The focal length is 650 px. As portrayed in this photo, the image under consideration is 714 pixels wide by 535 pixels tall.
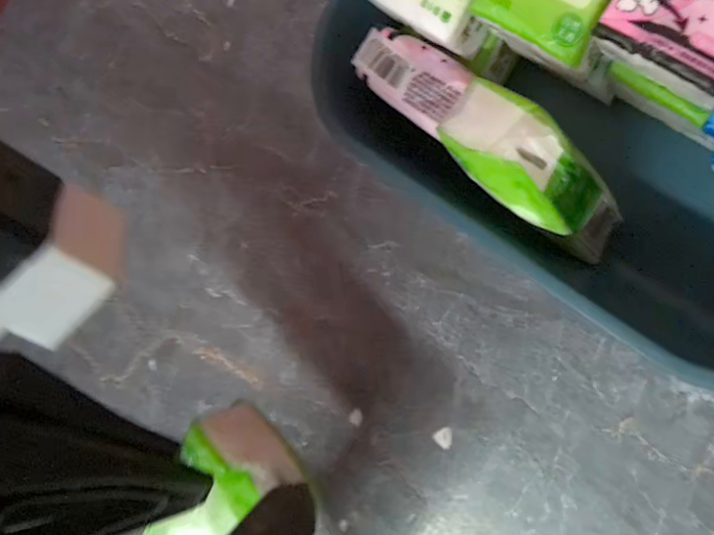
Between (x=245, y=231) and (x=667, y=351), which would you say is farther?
(x=245, y=231)

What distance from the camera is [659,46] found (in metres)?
0.202

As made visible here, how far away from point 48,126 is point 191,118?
14.5cm

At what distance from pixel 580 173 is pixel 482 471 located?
0.458 feet

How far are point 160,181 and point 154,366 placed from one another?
0.344ft

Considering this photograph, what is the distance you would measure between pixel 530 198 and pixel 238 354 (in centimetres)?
21.3

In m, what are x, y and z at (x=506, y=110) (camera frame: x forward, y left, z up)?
(0.216, -0.052, 0.051)

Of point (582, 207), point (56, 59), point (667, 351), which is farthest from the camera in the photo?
point (56, 59)

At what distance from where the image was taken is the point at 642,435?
0.821 feet

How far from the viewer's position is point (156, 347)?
0.423 metres

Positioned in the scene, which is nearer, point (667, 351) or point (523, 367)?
point (667, 351)

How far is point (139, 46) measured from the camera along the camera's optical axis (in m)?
0.478

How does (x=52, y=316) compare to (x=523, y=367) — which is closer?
(x=52, y=316)

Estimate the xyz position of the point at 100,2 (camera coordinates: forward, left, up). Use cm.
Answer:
(51.4, 18.3, 18.6)

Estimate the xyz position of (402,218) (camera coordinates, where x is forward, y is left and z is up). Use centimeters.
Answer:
(33.0, -2.4, 2.4)

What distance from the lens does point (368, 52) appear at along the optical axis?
282 millimetres

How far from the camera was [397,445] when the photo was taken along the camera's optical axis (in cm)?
31.7

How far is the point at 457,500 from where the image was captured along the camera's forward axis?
0.971 ft

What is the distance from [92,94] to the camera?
500 millimetres

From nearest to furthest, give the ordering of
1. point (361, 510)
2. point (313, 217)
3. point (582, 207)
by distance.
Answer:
point (582, 207) < point (361, 510) < point (313, 217)

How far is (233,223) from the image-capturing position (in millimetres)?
400

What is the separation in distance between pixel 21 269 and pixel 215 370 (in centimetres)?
20.9

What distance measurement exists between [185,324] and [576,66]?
10.64 inches
